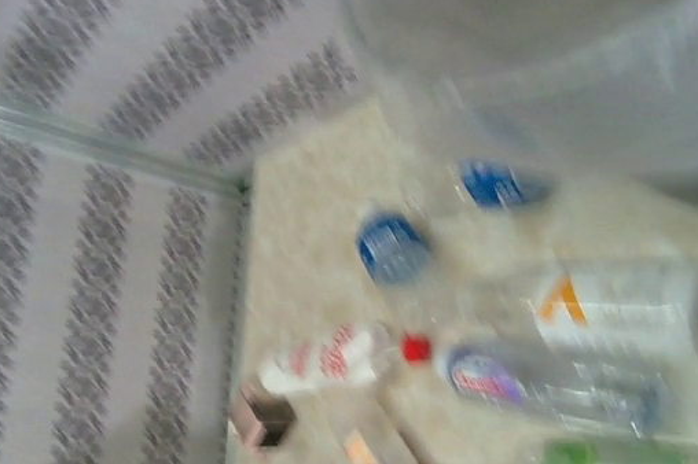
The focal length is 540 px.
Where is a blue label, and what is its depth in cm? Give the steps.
Location: (492, 184)
Opposite edges: (463, 183), (544, 183)
Apparent size = 544 − 463 = 81 px
True size ≈ 6.5 cm
Distance from the camera = focal length × true size / apparent size = 540 × 6.5 / 81 = 43.3 cm
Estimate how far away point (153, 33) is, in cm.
58.1
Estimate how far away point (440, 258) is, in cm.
55.3
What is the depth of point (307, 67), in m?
0.628
